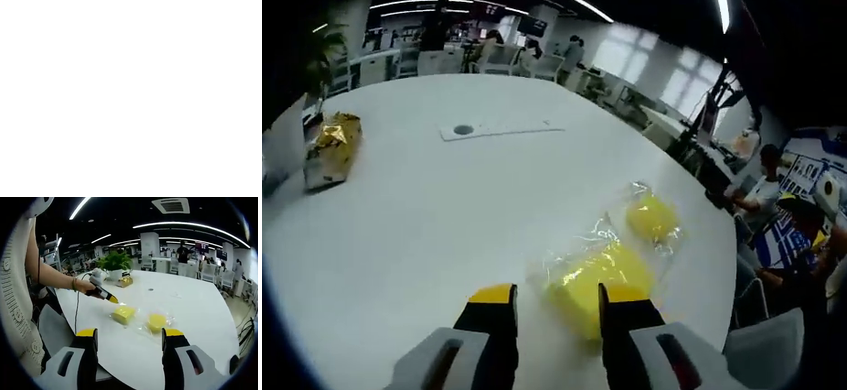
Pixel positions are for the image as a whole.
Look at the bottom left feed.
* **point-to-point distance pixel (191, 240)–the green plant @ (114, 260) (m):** 6.03
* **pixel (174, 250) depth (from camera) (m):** 4.72
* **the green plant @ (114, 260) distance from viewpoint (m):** 0.82
